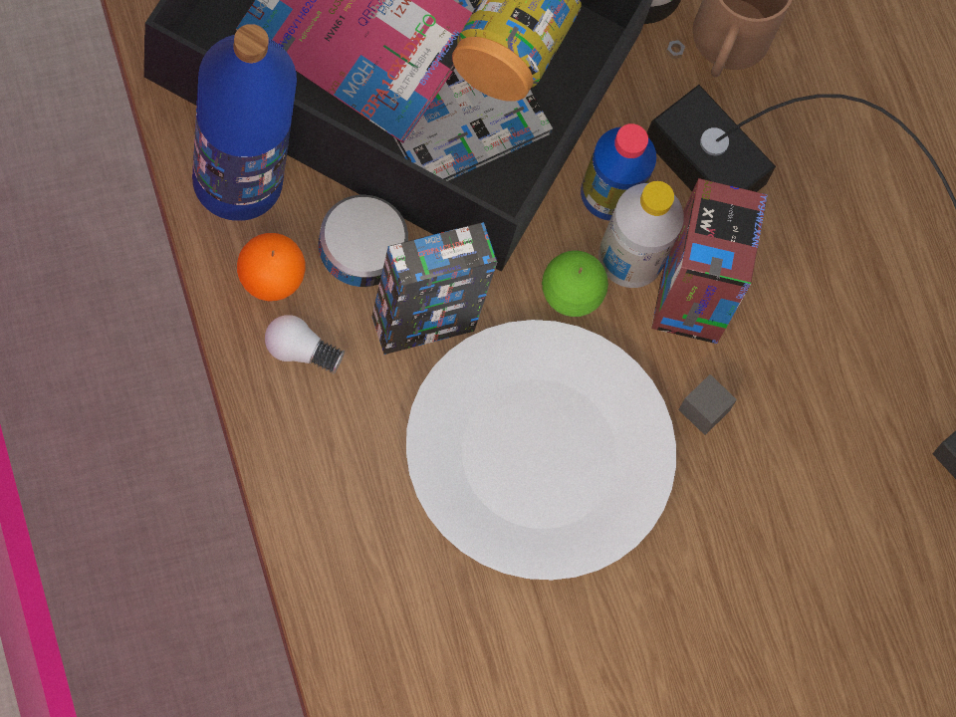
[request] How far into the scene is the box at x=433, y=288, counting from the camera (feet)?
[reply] around 8.8 ft
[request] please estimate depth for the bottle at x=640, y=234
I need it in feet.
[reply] around 9.1 ft
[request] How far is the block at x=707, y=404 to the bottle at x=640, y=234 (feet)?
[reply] around 0.6 ft
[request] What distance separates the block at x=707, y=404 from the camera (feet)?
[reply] around 9.2 ft
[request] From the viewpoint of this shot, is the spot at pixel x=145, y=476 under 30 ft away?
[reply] yes
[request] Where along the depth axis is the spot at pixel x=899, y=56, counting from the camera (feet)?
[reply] around 9.8 ft
